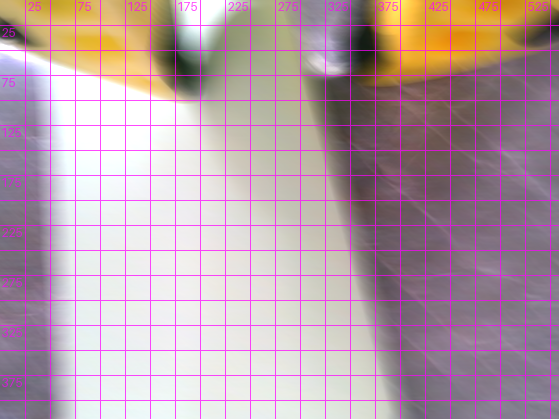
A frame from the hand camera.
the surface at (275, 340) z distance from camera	8.0cm.
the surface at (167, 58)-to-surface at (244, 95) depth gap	2.4cm.
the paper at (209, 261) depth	8.9cm.
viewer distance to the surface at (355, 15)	9.1cm.
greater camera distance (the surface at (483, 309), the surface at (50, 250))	The surface at (50, 250).
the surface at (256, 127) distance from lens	9.3cm.
